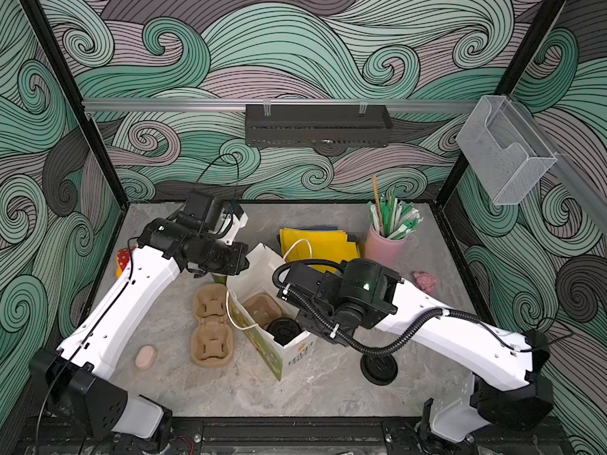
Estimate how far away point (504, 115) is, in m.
0.903
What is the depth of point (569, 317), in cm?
75.3
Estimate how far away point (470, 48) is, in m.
0.865
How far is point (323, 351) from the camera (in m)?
0.887
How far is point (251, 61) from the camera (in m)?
0.895
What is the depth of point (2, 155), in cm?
70.6
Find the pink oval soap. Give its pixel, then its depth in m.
(145, 356), 0.848 m
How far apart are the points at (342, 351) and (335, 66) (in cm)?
76.5
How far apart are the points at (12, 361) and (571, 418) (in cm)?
125.0
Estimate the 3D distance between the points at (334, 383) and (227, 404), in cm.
26.9
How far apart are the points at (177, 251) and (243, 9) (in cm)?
63.8
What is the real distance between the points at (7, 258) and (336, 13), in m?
0.942
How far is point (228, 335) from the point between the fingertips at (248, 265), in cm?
22.0
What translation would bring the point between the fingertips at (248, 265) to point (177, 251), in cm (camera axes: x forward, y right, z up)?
-25.1, -9.1, 4.8
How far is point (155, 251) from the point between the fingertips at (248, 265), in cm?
29.0
